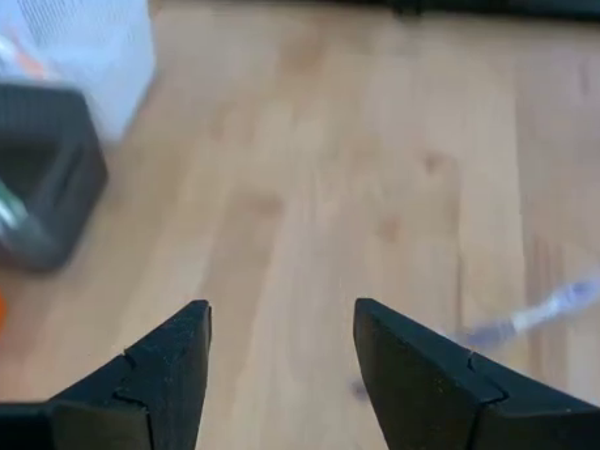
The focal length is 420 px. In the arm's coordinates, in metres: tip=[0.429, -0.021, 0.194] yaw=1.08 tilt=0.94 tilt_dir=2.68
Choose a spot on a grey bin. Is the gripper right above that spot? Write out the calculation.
Grey bin: at (64, 207)
Where the gripper would land: (269, 437)
Gap right in the picture ≈ -0.151 m
Gap up in the picture ≈ 0.154 m
Picture right, in the arm's axes = (cos(yaw), sin(yaw)) = (cos(1.08), sin(1.08)) = (0.471, 0.882)
Picture up, in the arm's axes = (-sin(yaw), cos(yaw)) = (-0.882, 0.471)
Move = gap right × picture right + gap up × picture up = -0.151 × (0.471, 0.882) + 0.154 × (-0.882, 0.471) = (-0.207, -0.061) m
Target = tip + move = (0.429, -0.021) + (-0.207, -0.061) = (0.222, -0.082) m
Distance to move = √((-0.207)² + (-0.061)²) = 0.216 m
Lined up (within 0.02 m)? 0.216 ≥ 0.02, so no
